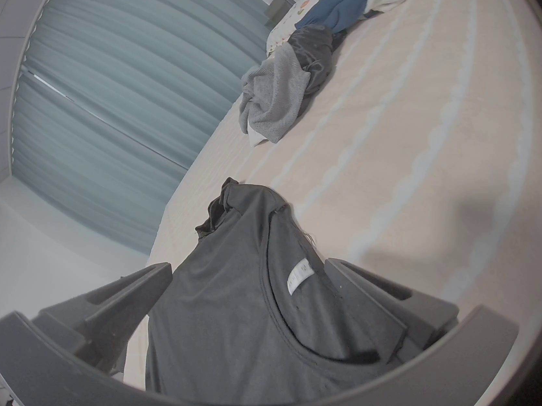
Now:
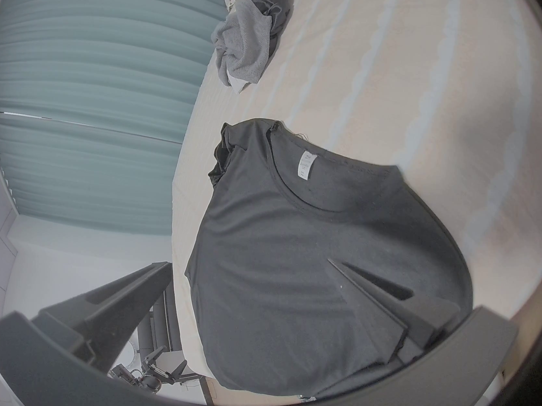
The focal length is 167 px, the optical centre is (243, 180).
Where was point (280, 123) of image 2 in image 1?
[289, 207]
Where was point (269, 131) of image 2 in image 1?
[273, 212]
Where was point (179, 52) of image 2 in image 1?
[211, 83]
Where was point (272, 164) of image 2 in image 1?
[268, 255]
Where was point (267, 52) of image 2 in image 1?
[295, 113]
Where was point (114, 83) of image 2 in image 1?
[142, 91]
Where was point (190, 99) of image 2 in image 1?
[208, 130]
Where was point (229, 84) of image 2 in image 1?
[246, 132]
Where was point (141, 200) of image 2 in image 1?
[131, 211]
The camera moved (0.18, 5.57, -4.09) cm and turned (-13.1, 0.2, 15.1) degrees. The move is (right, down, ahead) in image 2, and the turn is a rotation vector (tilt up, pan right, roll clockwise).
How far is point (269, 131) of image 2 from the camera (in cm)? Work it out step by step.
Match in image 1: (273, 212)
Lens distortion: small
Corrected for the turn = (273, 212) rotated by (13.1, -0.2, -15.1) degrees = (274, 165)
Disparity in y = 165 - 131 = 34 px
Pixels from centre = 165 - 180 = -15 px
Depth = (focal length * move down - pixels from centre * move ahead) / disparity = (167 * 5.57 - (-15) * (-4.09)) / 34 = (930.19 - 61.35) / 34 = 868.84 / 34 = 25.6 cm
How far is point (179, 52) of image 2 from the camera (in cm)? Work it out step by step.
Match in image 1: (211, 83)
Lens distortion: too large to triangulate
Depth by eye ≈ 112.2 cm
